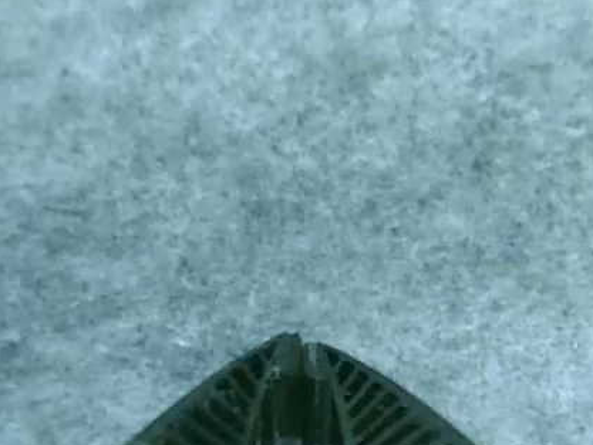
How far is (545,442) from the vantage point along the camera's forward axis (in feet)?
0.430

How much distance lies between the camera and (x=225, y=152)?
0.136 m

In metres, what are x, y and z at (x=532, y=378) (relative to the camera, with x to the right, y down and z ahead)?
(0.050, 0.033, 0.132)

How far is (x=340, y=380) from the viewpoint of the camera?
0.119 m

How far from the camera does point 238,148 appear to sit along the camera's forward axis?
135 mm

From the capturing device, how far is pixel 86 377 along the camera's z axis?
0.446ft

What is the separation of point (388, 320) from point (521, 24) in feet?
0.224

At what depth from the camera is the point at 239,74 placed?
0.136 meters

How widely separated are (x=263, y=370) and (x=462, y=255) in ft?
0.156

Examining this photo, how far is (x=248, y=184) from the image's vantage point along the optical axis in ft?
0.443

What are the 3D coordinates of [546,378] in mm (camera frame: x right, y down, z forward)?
(53, 33, 132)

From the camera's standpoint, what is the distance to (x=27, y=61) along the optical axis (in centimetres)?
13.7

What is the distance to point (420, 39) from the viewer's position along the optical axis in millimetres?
134

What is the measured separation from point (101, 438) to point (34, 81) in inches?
2.92

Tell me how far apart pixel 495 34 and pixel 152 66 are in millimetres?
72

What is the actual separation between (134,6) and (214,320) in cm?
6.7

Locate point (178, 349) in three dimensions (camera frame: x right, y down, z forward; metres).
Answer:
(-0.024, 0.026, 0.136)

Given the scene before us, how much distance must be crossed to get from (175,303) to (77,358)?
0.073ft
